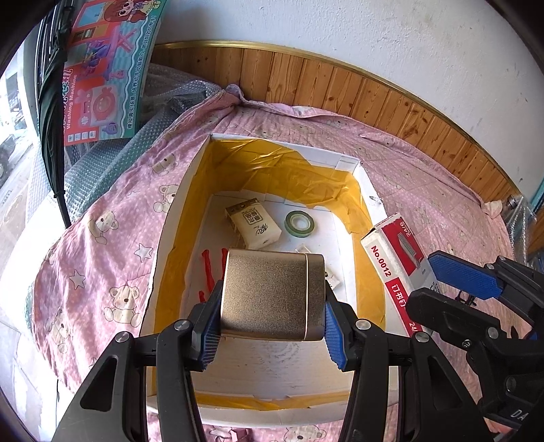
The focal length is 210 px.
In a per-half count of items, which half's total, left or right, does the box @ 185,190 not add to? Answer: Right.
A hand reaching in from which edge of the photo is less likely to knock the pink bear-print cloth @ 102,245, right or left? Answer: Right.
